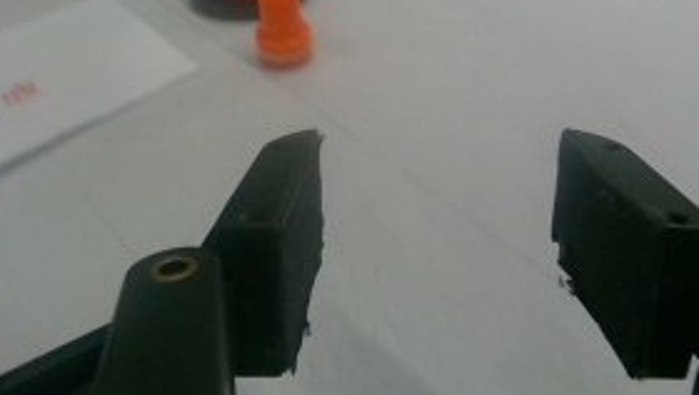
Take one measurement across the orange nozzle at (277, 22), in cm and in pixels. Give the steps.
Actual span ≈ 2.0 cm
Endpoints: (260, 22), (305, 22)
Apparent span = 305 - 260 = 45 px
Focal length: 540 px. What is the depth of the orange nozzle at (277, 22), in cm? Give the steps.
Depth = focal length · actual span / apparent span = 540 · 2.0 / 45 = 24.0 cm
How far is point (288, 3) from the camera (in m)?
0.24
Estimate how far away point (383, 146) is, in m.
0.22
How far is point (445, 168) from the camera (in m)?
0.21
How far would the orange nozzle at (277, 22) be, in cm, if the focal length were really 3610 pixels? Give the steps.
Depth = focal length · actual span / apparent span = 3610 · 2.0 / 45 = 160.4 cm
